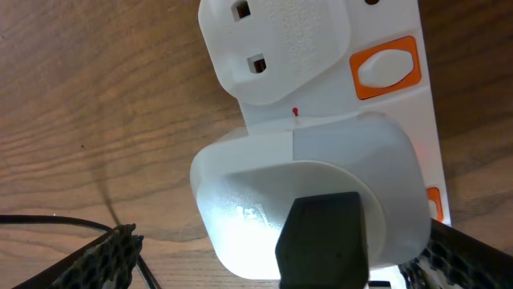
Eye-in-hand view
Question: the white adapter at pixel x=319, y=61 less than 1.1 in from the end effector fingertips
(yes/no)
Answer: no

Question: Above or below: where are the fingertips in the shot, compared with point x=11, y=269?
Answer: above

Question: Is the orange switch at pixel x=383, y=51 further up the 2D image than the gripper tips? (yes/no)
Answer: yes

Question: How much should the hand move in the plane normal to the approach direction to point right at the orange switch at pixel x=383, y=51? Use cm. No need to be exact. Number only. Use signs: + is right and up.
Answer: 4, 6

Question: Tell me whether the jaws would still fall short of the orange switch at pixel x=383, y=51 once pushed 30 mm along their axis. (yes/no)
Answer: no

